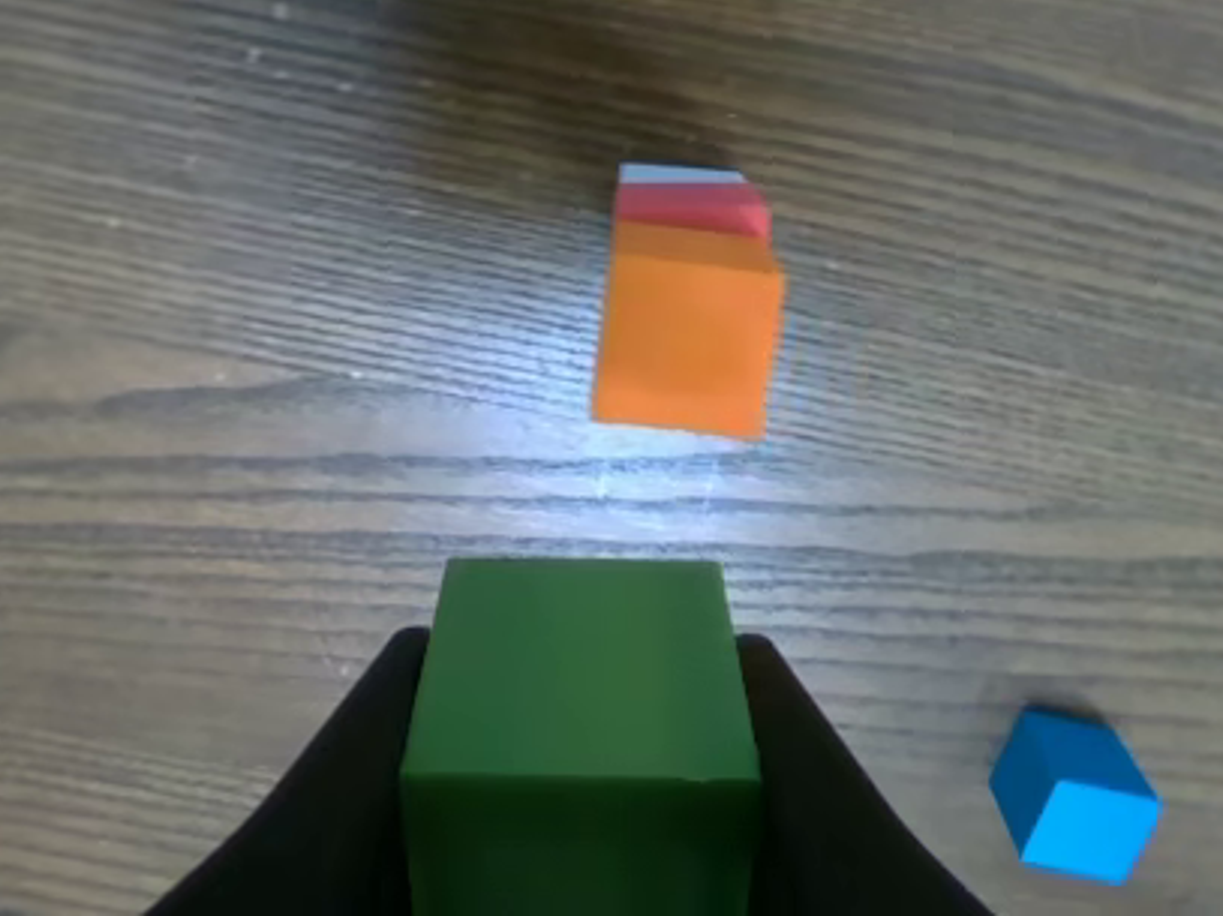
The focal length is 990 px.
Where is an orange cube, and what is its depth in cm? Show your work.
Position in the image: (689, 337)
Opposite edges: (605, 319), (774, 341)
Size in pixels = sqrt((774 - 605)**2 + (341 - 319)**2) = 170 px
Actual size ~ 2.5 cm
Distance from the camera = focal length * actual size / size in pixels = 990 * 2.5 / 170 = 14.6 cm
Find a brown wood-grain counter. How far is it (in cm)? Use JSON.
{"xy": [10, 286], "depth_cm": 22.8}
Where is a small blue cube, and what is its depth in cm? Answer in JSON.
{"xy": [1077, 794], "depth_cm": 22.9}
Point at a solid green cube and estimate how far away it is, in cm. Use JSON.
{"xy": [584, 716], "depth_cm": 8.0}
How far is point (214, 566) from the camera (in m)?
0.250
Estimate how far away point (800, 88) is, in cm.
20.4
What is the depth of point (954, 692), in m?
0.250
